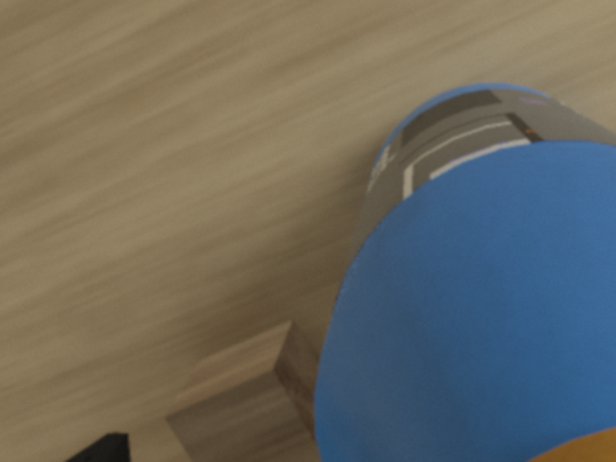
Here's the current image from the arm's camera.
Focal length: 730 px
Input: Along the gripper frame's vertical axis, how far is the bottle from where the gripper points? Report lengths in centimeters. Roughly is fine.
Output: About 6 centimetres up.
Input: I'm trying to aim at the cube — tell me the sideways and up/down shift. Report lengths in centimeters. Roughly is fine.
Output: 2 centimetres left and 1 centimetre up should do it.
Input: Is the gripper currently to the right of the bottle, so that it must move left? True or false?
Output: false
